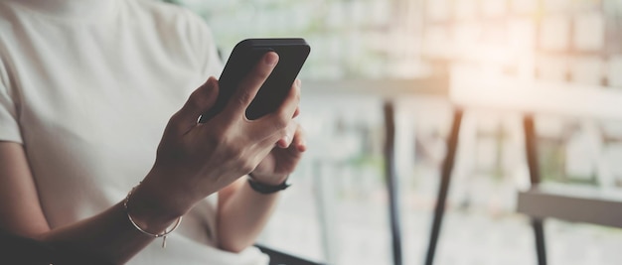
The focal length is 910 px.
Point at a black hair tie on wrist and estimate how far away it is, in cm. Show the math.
Pixel: (266, 187)
Opposite edges: (248, 184), (289, 186)
Apparent size = √((289 - 248)² + (186 - 184)²) = 41 px
Real size ≈ 5.2 cm
Depth = focal length · real size / apparent size = 910 · 5.2 / 41 = 115.4 cm
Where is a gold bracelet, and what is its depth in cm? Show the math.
Pixel: (141, 229)
Opposite edges: (123, 201), (167, 234)
Apparent size = √((167 - 123)² + (234 - 201)²) = 55 px
Real size ≈ 6.0 cm
Depth = focal length · real size / apparent size = 910 · 6.0 / 55 = 99.3 cm
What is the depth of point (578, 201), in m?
1.343
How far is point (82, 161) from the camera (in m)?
1.064
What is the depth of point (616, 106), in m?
1.473
